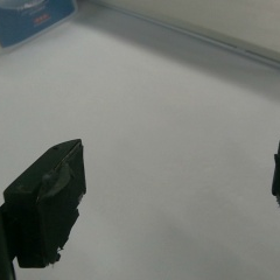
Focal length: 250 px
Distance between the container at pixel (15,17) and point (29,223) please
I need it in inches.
around 10.9 in

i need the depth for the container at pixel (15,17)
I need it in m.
around 0.275 m

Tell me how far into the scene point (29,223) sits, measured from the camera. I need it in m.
around 0.067 m

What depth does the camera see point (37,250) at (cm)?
around 6.9 cm

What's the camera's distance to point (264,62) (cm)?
around 23.5 cm

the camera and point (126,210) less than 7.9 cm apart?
no

